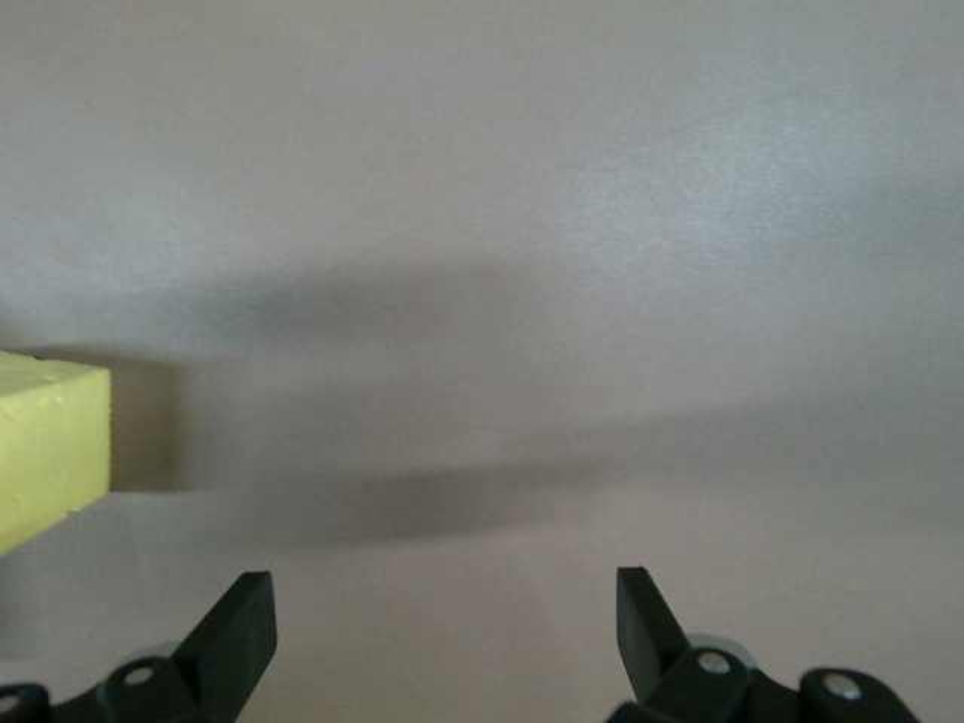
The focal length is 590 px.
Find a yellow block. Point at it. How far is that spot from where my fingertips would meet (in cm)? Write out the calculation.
Where the fingertips would meet: pixel (446, 576), depth ~ 16.4 cm
Yellow block: pixel (54, 402), depth ~ 22.4 cm
Ahead = object depth - fingertip depth = 22.4 - 16.4 = 6.0 cm
Right of the fingertips ~ -15.6 cm
Down from the fingertips ~ -4.5 cm
Total distance = sqrt(ahead**2 + right**2 + down**2) = sqrt(6.0**2 + (-15.6)**2 + (-4.5)**2) = 17.3 cm
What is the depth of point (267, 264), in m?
0.241
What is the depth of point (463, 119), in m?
0.228
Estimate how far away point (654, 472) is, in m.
0.250
